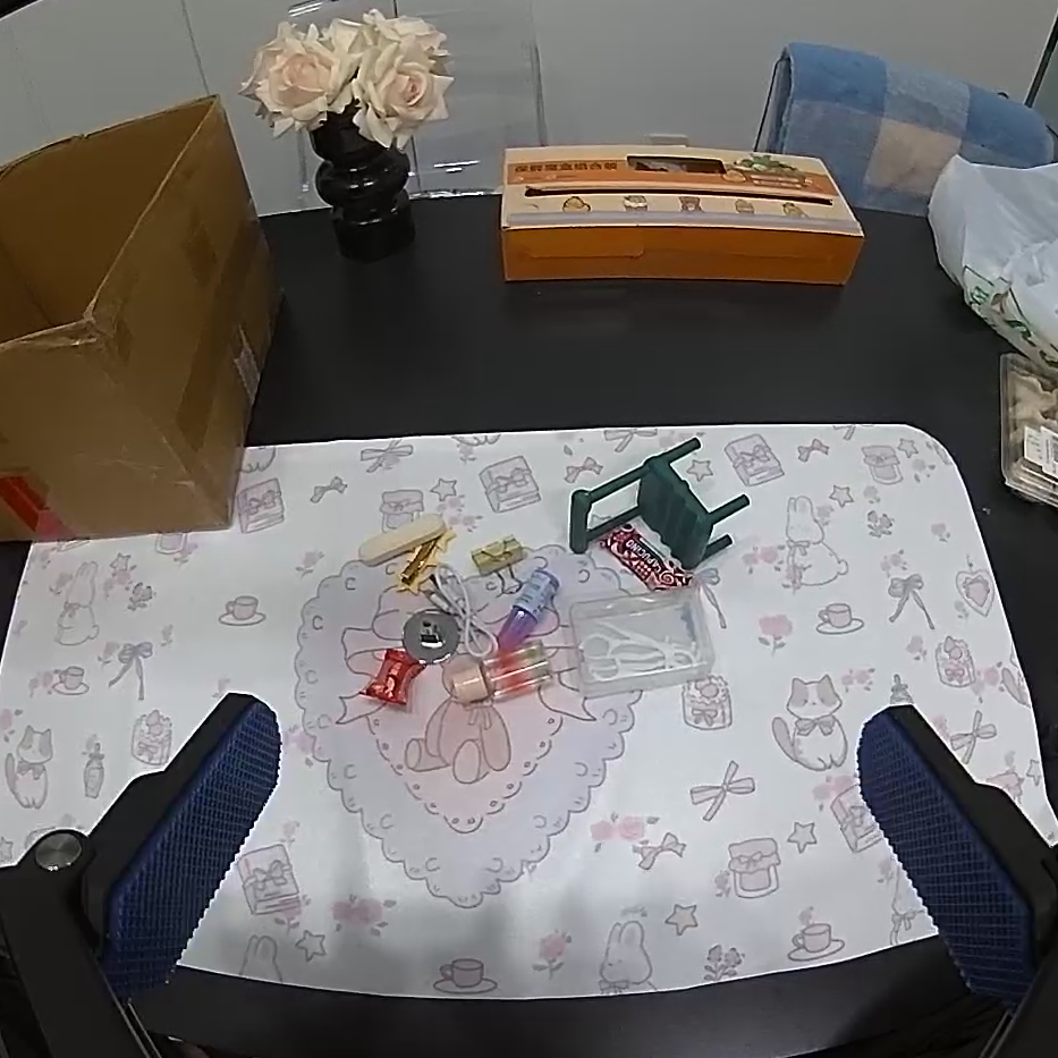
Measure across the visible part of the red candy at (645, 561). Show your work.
Physical size ~ 6.0 cm
Endpoints: (609, 531), (677, 587)
Size in the image = sqrt((677 - 609)**2 + (587 - 531)**2) = 88 px
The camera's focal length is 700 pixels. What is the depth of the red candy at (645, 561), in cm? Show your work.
Distance = focal length * physical size / size in the image = 700 * 6.0 / 88 = 47.7 cm
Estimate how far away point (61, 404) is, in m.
0.342
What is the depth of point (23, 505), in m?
0.427
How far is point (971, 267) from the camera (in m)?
0.585
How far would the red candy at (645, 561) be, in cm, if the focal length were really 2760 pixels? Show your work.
Distance = focal length * physical size / size in the image = 2760 * 6.0 / 88 = 188.2 cm
